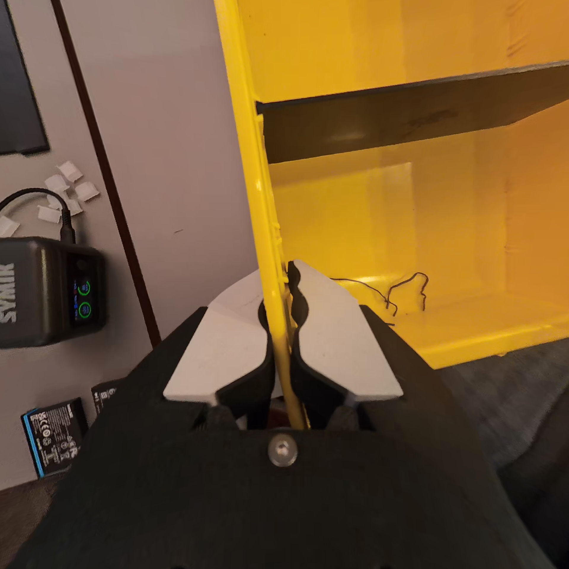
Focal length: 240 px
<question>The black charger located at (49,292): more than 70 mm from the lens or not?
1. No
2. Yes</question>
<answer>2.</answer>
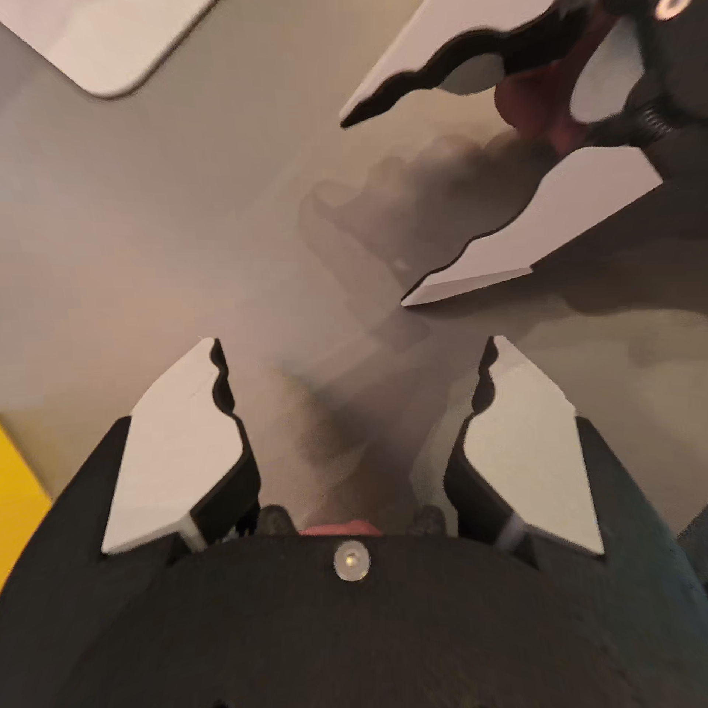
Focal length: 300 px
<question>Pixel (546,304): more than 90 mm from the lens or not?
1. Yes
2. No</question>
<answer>1.</answer>
